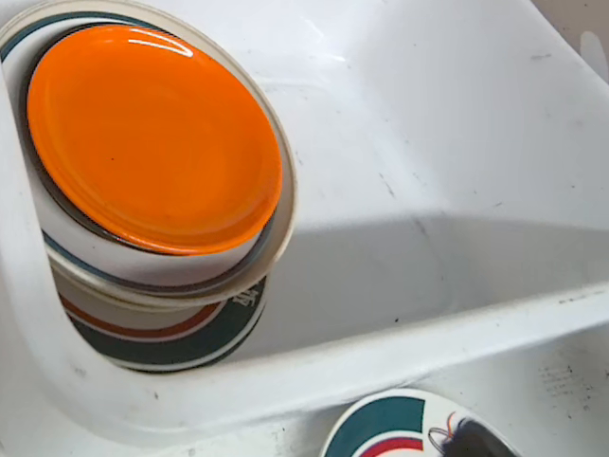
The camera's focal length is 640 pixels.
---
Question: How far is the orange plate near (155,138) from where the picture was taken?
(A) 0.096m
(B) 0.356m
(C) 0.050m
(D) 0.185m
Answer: B

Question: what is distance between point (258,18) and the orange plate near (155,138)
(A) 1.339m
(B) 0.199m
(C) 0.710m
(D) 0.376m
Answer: B

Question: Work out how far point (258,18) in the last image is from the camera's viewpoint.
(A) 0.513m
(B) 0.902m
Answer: A

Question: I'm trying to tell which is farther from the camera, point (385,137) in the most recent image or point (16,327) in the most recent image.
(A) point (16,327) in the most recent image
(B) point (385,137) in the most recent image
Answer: B

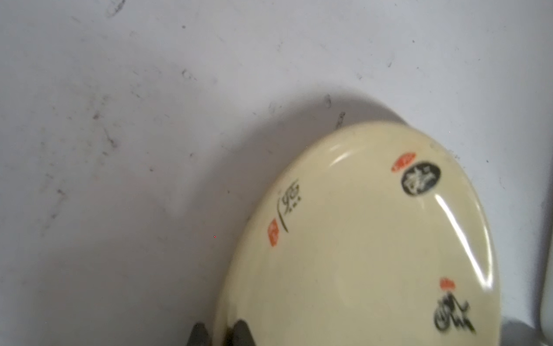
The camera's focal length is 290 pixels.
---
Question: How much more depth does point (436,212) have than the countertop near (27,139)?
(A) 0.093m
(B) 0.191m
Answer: A

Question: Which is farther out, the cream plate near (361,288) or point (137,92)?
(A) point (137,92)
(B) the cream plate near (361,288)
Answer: B

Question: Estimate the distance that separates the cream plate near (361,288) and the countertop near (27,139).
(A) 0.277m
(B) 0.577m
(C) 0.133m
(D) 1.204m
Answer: C

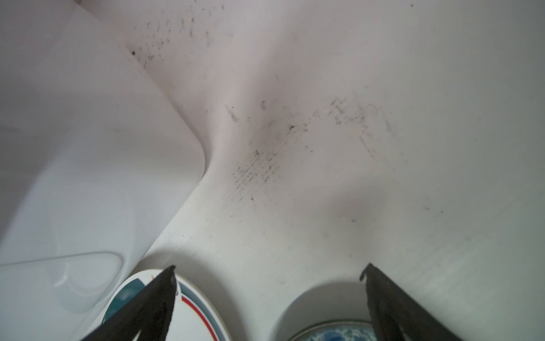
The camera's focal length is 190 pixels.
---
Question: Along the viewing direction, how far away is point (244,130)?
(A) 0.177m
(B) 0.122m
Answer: A

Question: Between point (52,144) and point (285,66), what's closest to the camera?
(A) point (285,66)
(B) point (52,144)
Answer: B

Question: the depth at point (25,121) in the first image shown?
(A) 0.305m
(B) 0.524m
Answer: A

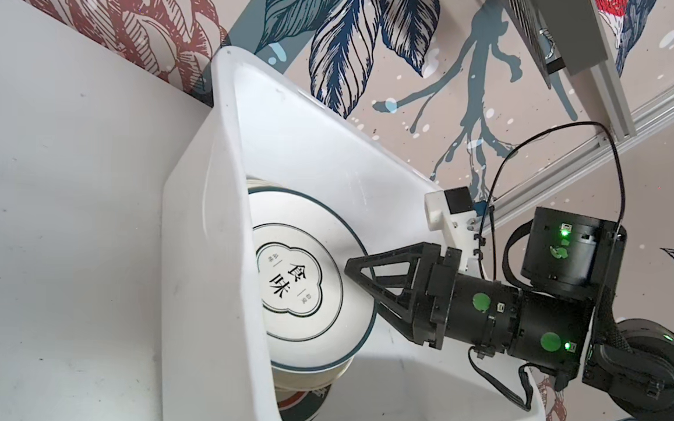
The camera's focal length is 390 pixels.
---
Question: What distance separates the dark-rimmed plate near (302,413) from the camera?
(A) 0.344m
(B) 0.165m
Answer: A

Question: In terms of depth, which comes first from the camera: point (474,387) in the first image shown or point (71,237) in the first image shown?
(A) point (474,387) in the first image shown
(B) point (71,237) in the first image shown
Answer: B

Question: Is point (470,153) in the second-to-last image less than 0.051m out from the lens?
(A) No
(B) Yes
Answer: A

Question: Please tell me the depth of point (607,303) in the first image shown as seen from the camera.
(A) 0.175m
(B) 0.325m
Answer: B

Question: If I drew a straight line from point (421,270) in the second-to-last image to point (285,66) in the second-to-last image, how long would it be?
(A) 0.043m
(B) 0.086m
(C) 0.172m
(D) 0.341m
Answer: C

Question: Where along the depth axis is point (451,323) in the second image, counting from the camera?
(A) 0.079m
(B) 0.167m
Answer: B

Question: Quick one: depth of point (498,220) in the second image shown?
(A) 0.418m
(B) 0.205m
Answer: B

